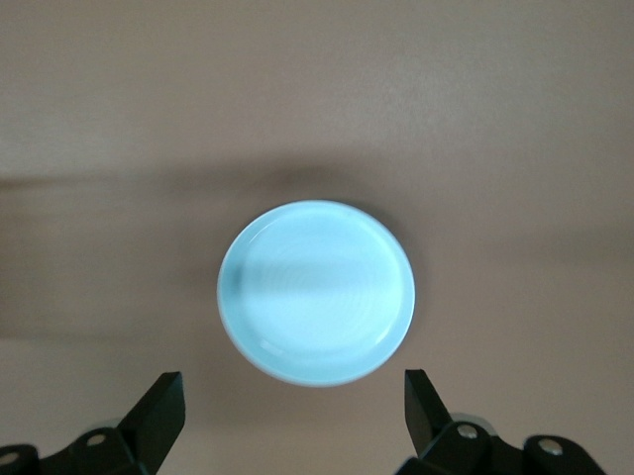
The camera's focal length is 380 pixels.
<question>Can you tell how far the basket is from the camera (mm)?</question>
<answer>This photo doesn't show any basket.</answer>
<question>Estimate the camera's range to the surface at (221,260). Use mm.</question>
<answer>Somewhere near 380 millimeters.</answer>
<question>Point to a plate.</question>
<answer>(317,291)</answer>
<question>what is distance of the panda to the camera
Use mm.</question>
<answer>This photo doesn't show any panda.</answer>
